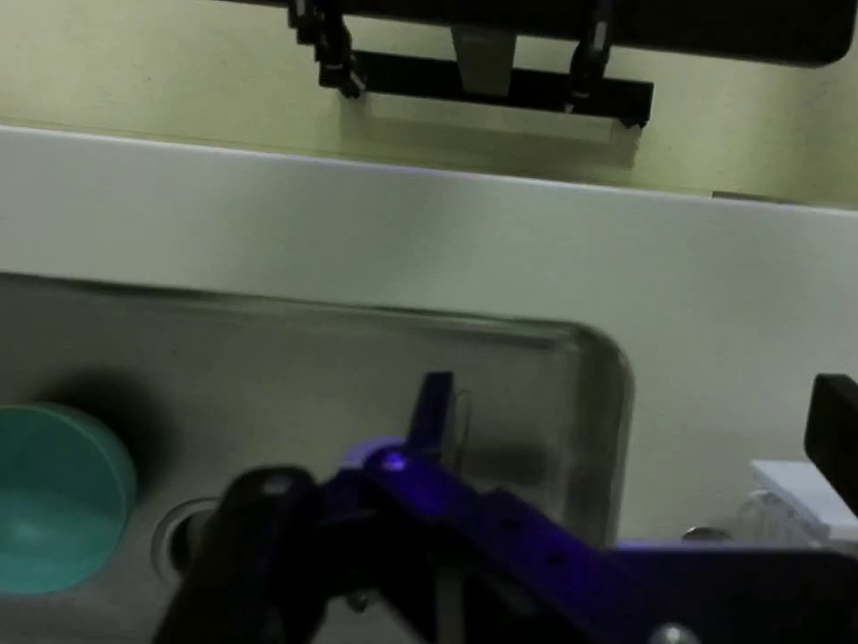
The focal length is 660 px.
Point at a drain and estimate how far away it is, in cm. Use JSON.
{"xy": [175, 542], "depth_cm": 66.2}
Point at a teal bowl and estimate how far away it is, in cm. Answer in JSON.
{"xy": [29, 463], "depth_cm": 61.5}
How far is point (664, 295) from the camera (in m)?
0.483
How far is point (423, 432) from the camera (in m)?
0.127
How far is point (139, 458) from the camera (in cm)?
62.8
